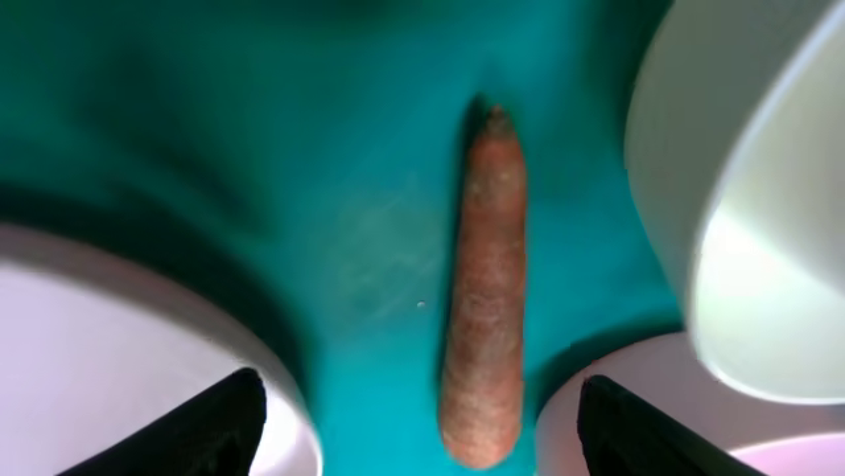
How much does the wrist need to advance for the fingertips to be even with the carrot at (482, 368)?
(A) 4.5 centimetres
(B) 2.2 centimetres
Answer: (B) 2.2 centimetres
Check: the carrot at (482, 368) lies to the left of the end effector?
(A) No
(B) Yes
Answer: (A) No
